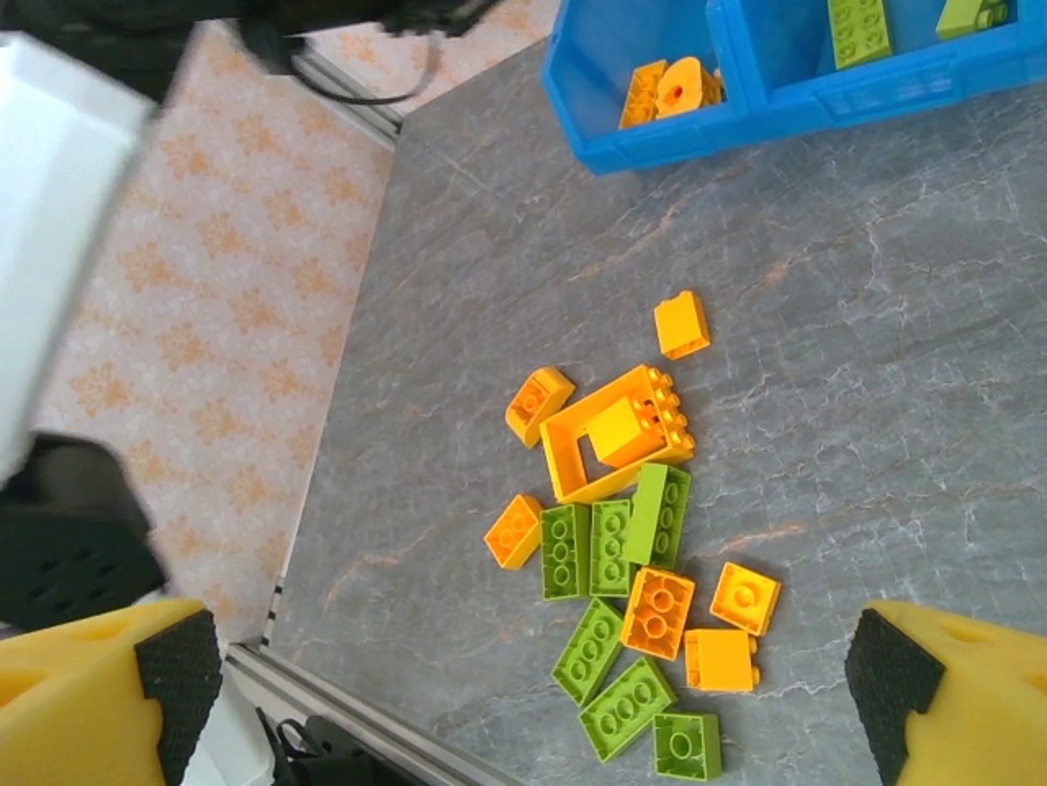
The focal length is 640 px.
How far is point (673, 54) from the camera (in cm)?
55.4
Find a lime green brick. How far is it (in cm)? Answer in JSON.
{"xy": [874, 41], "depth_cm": 40.0}
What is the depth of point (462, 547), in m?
0.55
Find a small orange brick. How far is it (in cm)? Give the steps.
Pixel: (660, 601)
Opposite edges: (647, 652), (668, 571)
Span in the image = sqrt((668 - 647)**2 + (652 - 571)**2) = 84 px
Physical span ~ 5.0 cm
Depth = focal length * physical span / span in the image = 640 * 5.0 / 84 = 38.1 cm
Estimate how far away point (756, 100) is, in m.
0.40
